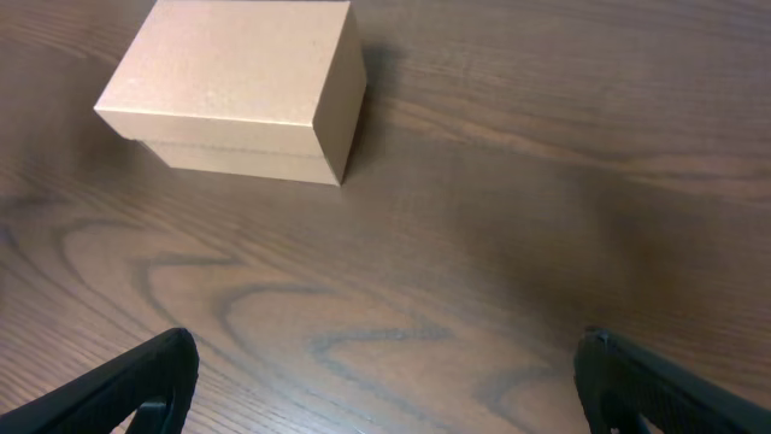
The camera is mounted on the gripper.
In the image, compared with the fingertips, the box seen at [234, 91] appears higher.
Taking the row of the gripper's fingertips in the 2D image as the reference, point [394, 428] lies below it.
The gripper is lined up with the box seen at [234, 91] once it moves 11.8 cm to the left and 3.3 cm up.
